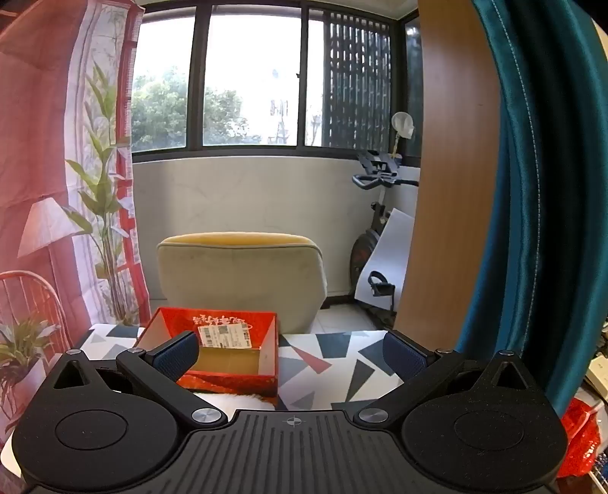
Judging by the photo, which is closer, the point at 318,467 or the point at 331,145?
the point at 318,467

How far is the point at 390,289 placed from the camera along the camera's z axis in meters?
1.28

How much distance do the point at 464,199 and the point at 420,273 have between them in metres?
0.26

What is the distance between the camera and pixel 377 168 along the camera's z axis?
1.52 metres

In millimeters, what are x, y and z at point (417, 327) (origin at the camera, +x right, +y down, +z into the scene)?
(355, 171, 729)

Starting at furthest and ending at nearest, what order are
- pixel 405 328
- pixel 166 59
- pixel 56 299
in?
1. pixel 166 59
2. pixel 405 328
3. pixel 56 299

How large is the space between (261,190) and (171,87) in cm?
102.0

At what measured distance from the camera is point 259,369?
2.101ft

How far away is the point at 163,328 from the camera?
2.214 feet

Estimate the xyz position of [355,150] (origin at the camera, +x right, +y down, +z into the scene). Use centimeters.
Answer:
(47.5, -84.2, 191.4)

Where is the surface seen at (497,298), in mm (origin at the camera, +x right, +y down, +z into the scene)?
(382, 59, 420)

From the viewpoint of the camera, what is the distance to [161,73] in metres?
1.52

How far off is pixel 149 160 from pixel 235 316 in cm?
155.0

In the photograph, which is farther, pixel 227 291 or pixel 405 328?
pixel 405 328

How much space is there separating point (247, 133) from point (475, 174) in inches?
64.78

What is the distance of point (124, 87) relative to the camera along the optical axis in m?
0.77

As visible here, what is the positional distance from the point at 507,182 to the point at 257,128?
1759mm

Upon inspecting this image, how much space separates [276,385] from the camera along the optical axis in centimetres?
48.9

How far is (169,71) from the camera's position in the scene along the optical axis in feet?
5.00

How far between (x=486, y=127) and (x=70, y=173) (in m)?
1.05

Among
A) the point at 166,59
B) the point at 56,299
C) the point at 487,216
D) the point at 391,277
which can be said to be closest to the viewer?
the point at 487,216

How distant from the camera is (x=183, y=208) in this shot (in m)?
1.76

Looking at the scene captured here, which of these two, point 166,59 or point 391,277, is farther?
point 166,59
